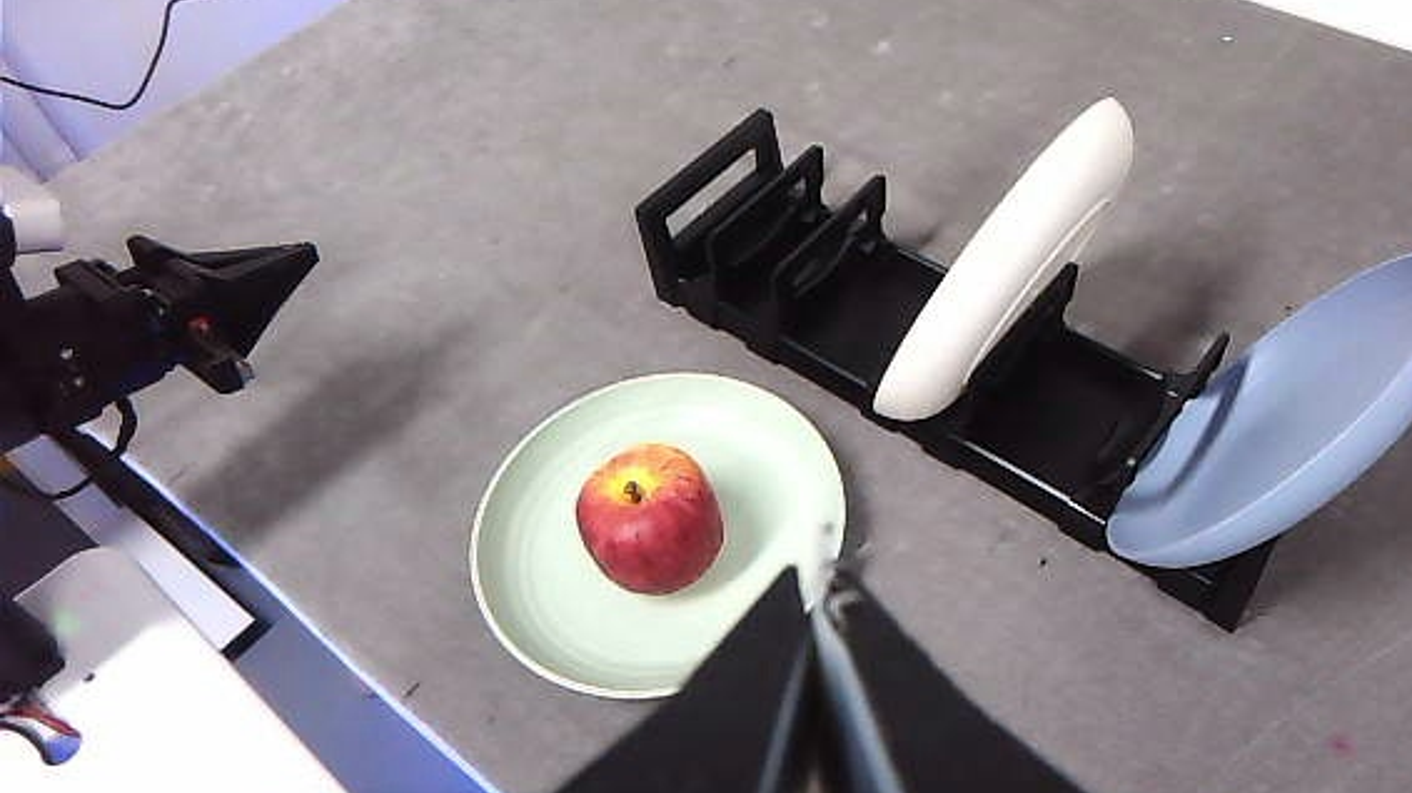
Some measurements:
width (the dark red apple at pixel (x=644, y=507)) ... 6.6 cm
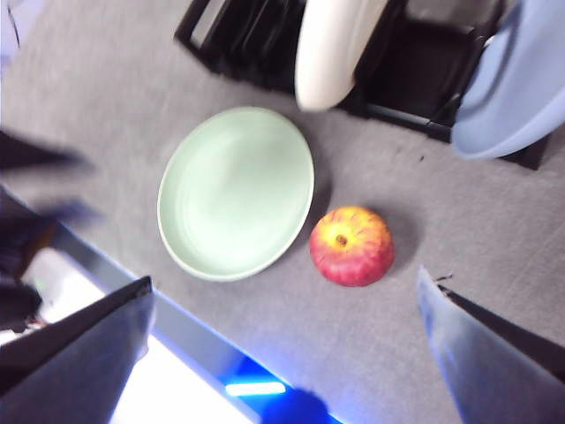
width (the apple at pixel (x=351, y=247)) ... 7.1 cm
